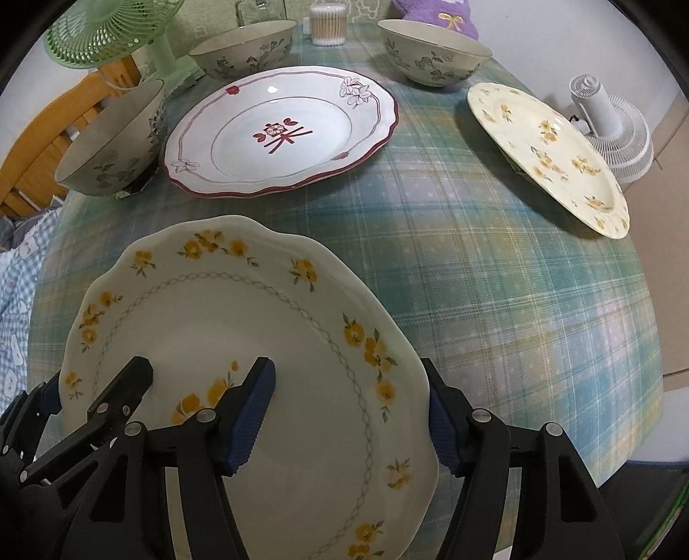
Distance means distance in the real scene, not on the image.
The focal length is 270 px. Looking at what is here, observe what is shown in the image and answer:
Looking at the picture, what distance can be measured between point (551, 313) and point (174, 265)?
23.2cm

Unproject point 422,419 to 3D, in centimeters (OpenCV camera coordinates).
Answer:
(2.9, 4.6, 8.8)

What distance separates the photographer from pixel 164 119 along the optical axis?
0.474 feet

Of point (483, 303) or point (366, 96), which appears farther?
point (366, 96)

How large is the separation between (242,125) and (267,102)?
37 mm

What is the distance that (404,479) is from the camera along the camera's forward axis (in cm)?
8.4

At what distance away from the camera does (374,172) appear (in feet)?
0.56

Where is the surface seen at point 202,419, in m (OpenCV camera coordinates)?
(-0.045, 0.040, 0.070)

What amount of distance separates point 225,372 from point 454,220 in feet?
0.53

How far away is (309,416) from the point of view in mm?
110

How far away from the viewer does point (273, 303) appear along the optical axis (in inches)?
4.76

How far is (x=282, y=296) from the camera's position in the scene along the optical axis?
120 millimetres

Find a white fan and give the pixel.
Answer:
[611,125]

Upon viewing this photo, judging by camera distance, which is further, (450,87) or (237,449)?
(450,87)

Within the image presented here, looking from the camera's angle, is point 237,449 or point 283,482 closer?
point 237,449

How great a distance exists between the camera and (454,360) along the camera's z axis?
12.9 centimetres

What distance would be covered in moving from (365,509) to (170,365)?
0.402ft

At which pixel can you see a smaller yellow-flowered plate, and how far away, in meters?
(547,155), 0.185 meters

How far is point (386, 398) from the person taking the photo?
98 mm
